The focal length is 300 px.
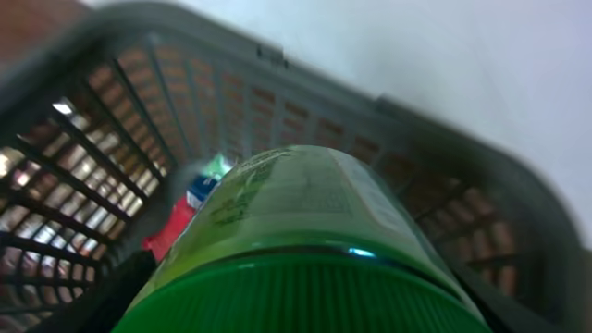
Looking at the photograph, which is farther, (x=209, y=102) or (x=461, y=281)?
(x=209, y=102)

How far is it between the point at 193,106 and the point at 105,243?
0.198 meters

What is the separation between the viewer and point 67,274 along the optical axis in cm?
32.4

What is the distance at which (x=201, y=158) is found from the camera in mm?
437

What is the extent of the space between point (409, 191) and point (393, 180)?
0.020 meters

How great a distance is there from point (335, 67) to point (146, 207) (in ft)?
1.112

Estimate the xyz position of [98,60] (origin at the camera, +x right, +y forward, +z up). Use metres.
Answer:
(-0.170, 0.260, 0.091)

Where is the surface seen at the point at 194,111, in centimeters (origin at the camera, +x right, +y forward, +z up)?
(-11.9, 36.3, 6.5)

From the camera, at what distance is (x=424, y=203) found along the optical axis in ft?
0.997

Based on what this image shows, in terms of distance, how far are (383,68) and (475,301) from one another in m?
0.394

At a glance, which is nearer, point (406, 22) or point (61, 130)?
point (61, 130)

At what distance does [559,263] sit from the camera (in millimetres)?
204

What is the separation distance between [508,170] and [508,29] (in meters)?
0.173

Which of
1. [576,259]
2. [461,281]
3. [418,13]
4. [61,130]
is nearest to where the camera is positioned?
[461,281]

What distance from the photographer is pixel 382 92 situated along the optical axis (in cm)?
45.6

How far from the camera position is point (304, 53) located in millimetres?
468

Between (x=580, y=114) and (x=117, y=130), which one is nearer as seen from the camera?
(x=117, y=130)

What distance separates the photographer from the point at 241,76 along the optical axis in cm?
28.1

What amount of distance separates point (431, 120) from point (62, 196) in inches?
13.53

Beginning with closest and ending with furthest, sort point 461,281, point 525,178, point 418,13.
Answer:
point 461,281
point 525,178
point 418,13

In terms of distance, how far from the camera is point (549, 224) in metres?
0.218

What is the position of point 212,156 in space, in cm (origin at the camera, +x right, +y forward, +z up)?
(-11.8, 43.7, 1.2)

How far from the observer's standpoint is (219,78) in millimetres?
297
